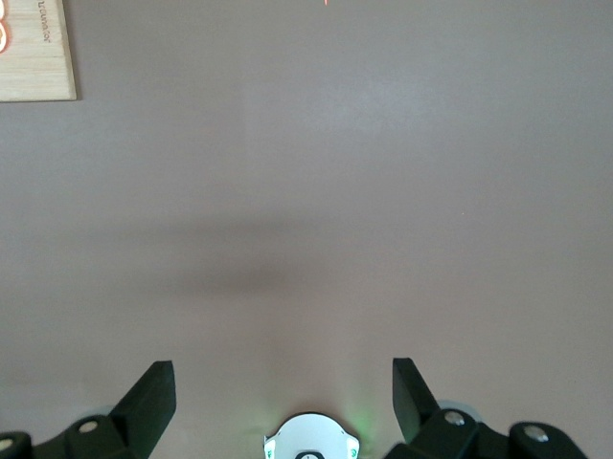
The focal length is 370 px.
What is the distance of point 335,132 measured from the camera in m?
0.617

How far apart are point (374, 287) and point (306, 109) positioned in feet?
1.088

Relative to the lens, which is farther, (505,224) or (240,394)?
(240,394)

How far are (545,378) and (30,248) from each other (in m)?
0.992

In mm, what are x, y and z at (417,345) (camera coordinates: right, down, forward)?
(203, 216, 693)

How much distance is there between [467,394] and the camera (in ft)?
2.334

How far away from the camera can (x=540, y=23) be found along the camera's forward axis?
1.889ft

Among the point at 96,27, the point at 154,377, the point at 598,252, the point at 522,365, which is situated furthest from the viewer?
the point at 522,365

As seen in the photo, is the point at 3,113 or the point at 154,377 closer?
the point at 154,377

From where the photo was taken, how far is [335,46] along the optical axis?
589 millimetres

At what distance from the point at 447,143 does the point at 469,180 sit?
0.241 ft

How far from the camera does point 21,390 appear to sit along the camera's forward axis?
731mm

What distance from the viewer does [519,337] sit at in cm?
68.5

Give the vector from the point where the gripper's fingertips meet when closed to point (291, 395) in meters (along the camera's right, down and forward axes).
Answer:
(-0.023, 0.262, 0.557)

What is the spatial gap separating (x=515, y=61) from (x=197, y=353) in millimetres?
752

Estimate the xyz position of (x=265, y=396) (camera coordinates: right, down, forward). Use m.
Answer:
(-0.084, 0.324, 0.722)

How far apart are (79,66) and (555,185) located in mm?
822

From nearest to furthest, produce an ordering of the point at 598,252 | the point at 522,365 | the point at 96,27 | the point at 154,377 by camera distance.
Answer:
the point at 154,377, the point at 96,27, the point at 598,252, the point at 522,365

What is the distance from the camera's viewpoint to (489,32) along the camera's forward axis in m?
0.580

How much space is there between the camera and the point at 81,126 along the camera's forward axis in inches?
24.55

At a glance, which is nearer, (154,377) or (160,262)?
(154,377)

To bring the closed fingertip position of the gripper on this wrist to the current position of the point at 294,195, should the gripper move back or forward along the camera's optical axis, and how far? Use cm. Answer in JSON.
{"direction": "forward", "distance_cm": 47.6}

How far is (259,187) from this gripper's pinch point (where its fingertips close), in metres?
0.499

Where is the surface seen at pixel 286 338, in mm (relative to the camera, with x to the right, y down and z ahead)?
(-41, 203, 696)

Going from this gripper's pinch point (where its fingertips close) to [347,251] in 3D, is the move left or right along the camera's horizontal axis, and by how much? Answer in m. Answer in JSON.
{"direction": "right", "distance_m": 0.079}

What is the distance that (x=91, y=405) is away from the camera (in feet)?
2.412

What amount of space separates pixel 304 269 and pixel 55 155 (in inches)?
18.71
